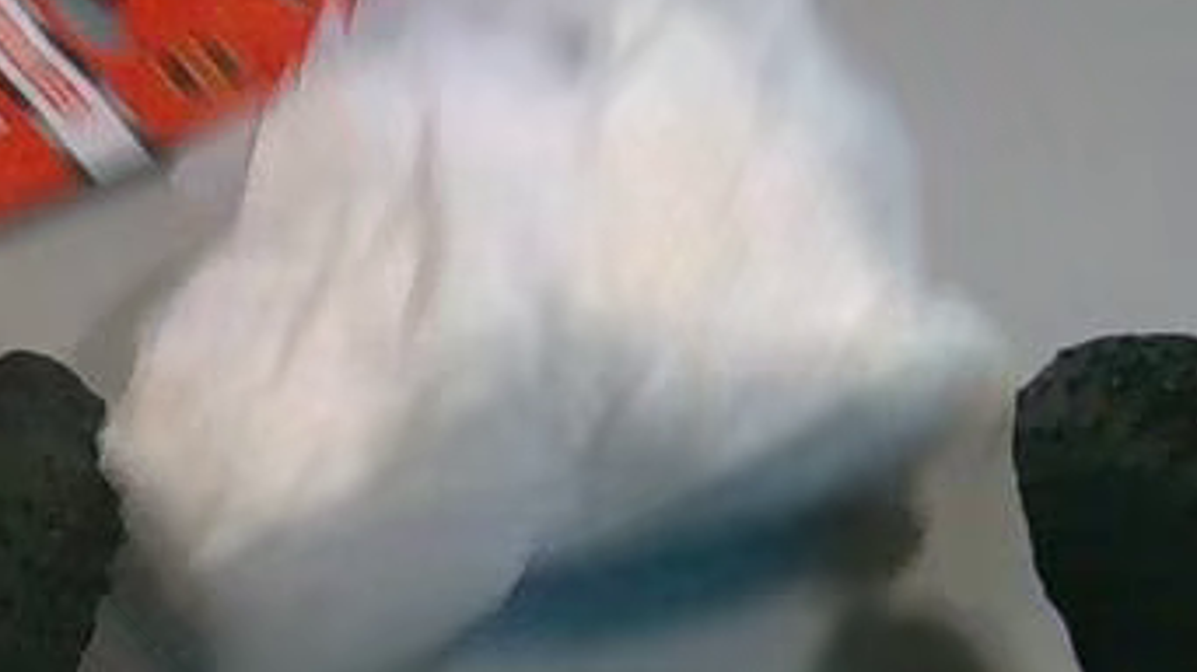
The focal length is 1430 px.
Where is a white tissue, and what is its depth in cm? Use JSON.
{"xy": [561, 281], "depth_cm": 9.1}
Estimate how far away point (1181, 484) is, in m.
0.079
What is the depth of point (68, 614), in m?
0.085
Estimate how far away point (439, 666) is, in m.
0.109
